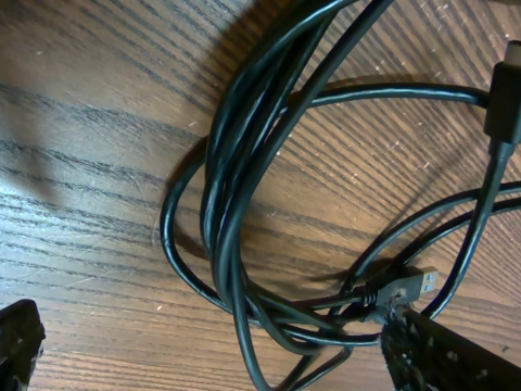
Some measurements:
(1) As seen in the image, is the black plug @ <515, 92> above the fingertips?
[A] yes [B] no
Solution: A
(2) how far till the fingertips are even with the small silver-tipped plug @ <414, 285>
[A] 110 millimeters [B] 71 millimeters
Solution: B
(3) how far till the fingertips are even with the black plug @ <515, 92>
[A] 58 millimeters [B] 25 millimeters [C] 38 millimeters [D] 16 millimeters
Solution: C
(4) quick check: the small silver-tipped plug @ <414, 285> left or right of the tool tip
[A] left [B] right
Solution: B
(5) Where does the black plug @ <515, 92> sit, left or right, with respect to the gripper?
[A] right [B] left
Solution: A
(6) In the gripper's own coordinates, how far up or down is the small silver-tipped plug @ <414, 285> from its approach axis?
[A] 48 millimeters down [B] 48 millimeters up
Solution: A
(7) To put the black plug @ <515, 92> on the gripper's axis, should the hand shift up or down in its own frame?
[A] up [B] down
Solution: A
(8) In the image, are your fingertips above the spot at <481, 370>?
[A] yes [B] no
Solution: A
